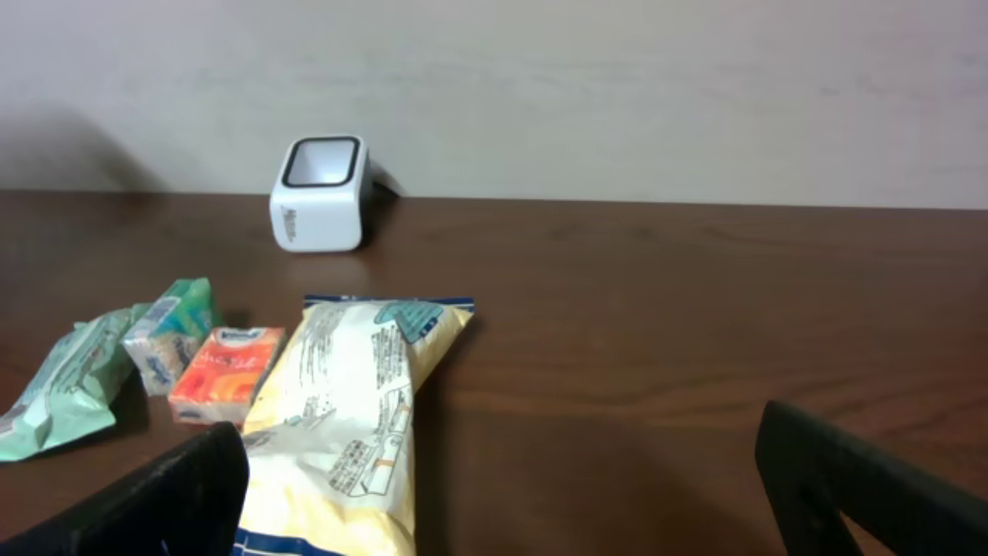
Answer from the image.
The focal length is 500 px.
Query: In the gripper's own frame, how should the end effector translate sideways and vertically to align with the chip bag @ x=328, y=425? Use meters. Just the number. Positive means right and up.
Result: -0.086, -0.111
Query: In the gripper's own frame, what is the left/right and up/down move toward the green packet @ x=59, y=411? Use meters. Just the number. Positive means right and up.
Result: -0.254, -0.122
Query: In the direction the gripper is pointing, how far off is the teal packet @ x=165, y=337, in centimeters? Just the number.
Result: 20.4
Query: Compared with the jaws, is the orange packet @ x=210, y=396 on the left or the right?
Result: left
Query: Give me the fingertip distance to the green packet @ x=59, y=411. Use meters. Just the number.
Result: 0.323
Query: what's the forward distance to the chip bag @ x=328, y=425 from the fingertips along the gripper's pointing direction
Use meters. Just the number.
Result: 0.135
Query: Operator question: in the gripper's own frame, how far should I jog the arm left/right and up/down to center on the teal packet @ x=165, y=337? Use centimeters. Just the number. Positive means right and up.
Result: -21.1, -9.9
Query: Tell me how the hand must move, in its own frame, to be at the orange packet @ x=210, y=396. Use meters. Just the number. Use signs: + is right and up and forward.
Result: -0.170, -0.120, 0.171
